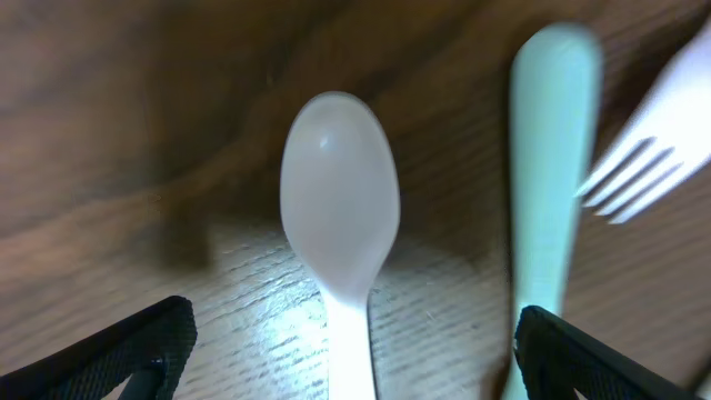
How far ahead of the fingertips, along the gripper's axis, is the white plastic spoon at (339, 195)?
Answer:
2.1 cm or so.
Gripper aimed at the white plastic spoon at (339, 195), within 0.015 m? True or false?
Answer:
False.
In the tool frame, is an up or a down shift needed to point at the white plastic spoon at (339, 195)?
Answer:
Go up.
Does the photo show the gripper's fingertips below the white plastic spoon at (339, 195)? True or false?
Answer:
True.
